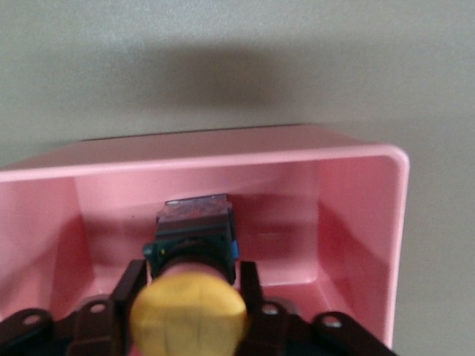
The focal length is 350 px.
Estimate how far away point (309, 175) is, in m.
0.187
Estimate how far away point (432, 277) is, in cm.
20.7
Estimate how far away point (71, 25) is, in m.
0.166
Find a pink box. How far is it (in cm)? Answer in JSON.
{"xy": [55, 223], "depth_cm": 16.2}
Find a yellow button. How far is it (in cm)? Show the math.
Location: (189, 316)
Edges: (130, 320), (245, 320)
Apparent size = 245 - 130 = 115 px
Actual size ≈ 3.8 cm
Depth = focal length × actual size / apparent size = 350 × 3.8 / 115 = 11.6 cm
